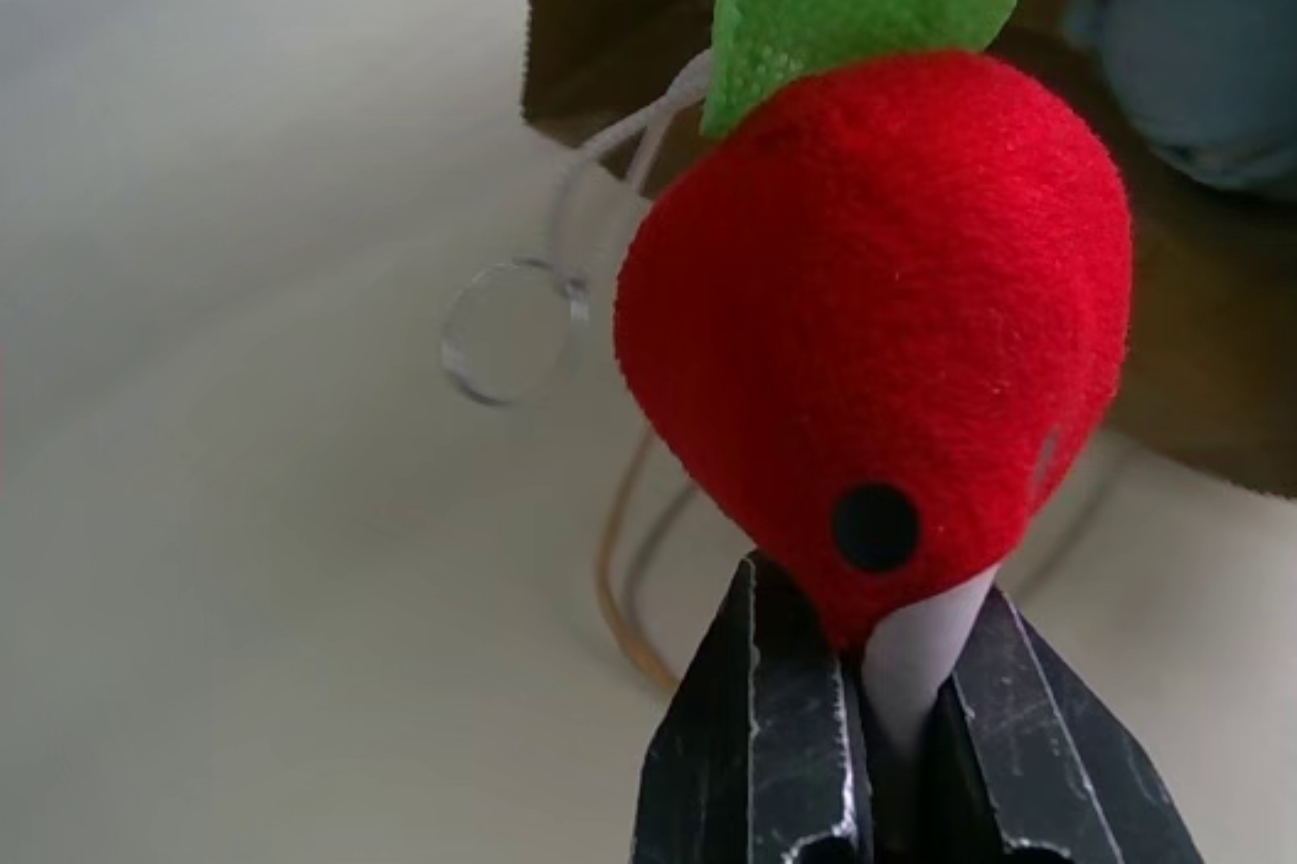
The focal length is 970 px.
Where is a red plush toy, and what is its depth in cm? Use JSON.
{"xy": [872, 326], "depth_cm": 6.1}
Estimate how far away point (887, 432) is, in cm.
6.2
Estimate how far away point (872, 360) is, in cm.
6.1
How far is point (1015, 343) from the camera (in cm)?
6.2
